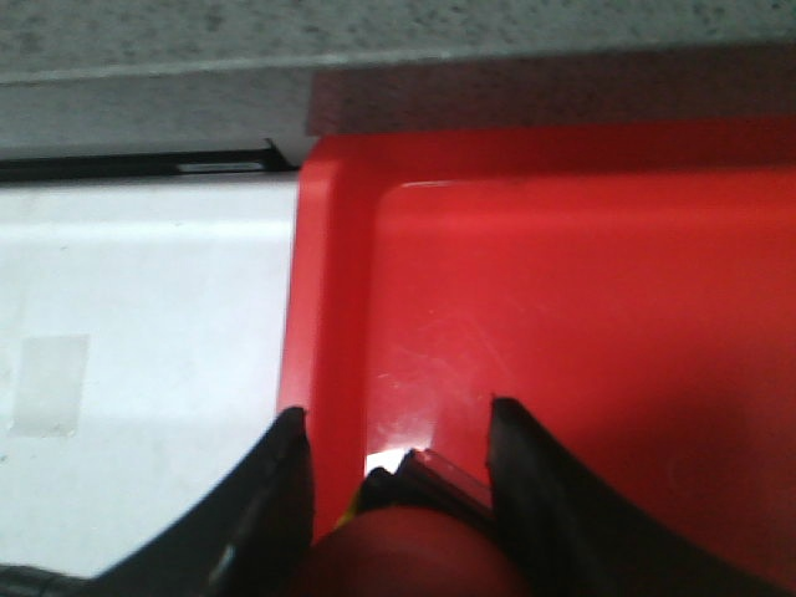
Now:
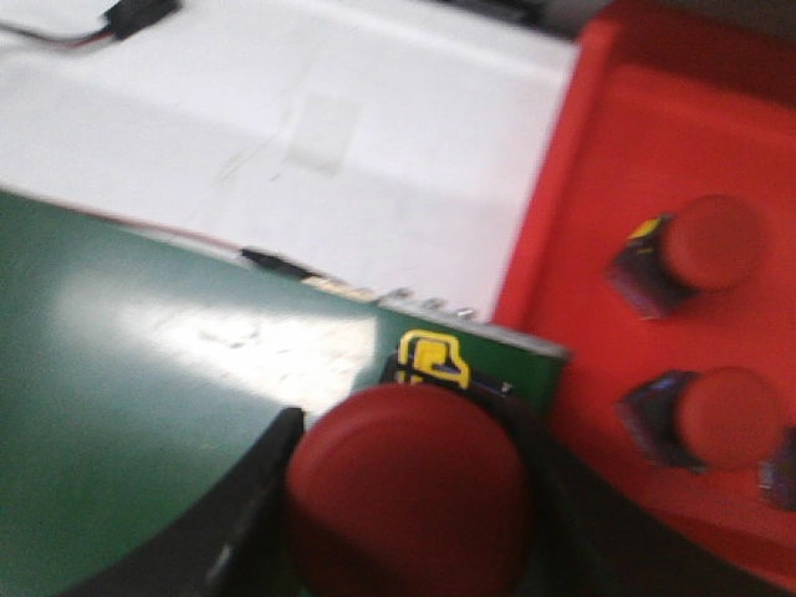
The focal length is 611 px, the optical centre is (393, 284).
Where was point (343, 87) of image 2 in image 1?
[66, 319]
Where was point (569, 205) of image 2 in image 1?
[359, 394]
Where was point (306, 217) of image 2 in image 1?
[36, 507]
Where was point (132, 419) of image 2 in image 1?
out of view
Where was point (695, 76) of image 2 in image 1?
[475, 177]
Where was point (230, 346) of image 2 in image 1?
out of view
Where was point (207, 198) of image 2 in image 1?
out of view
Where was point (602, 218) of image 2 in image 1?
[407, 398]
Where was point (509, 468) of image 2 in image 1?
on the gripper
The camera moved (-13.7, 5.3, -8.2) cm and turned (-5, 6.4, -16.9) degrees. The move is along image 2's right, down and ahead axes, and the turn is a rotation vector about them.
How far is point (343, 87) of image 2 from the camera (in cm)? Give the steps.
Same point in image 1: (66, 319)
Lens distortion: small
With the camera's turn undone = (66, 319) rotated by (5, -6.4, 16.9) degrees = (-17, 152)
Disparity in x = -17 - 343 = -360 px
Pixels from centre = -17 - 393 = -410 px
Depth = (focal length * move right - pixels from centre * move ahead) / disparity = (611 * (-13.7) - (-410) * (-8.2)) / (-360) = (-8370.7 - 3362) / (-360) = -11732.7 / (-360) = 32.6 cm
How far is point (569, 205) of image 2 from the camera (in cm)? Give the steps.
Same point in image 1: (359, 394)
Lens distortion: small
With the camera's turn undone = (359, 394) rotated by (5, -6.4, 16.9) degrees = (268, 317)
Disparity in x = 268 - 569 = -301 px
Pixels from centre = 268 - 393 = -125 px
Depth = (focal length * move right - pixels from centre * move ahead) / disparity = (611 * (-13.7) - (-125) * (-8.2)) / (-301) = (-8370.7 - 1025) / (-301) = -9395.7 / (-301) = 31.2 cm
